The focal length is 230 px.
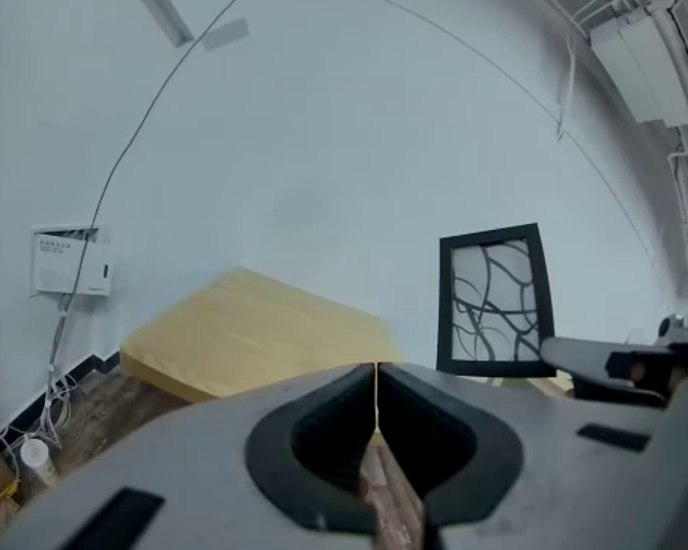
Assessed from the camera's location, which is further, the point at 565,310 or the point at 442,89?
the point at 565,310

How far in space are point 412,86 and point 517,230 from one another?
0.929 meters

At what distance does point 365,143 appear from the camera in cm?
77.8

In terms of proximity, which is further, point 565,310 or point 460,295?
point 565,310

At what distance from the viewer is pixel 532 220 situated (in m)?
0.925

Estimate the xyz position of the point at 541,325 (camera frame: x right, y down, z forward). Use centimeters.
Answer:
(17.3, 5.0, 15.8)

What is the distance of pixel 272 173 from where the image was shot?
77.5cm

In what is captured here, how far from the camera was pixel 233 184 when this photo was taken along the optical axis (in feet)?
2.523

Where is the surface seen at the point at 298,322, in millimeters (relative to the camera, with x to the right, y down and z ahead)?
(-126, 130, 622)

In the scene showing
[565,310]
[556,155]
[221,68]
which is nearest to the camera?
[221,68]

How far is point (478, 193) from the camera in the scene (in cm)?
86.4

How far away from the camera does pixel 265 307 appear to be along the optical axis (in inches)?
24.50

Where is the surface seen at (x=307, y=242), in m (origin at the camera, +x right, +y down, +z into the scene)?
(-0.140, -0.120, 0.847)

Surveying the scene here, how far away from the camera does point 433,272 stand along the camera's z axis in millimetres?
926

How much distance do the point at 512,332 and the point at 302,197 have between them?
0.782 metres

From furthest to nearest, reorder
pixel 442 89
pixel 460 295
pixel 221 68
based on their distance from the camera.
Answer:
pixel 442 89 > pixel 221 68 > pixel 460 295

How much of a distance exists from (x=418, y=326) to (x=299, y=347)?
0.640m

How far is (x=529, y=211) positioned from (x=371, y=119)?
0.919 meters

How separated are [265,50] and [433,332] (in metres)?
1.435

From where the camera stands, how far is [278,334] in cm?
52.3

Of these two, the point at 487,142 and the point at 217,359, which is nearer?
the point at 217,359

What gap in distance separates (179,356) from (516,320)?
1.501 ft

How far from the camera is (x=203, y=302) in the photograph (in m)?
0.504
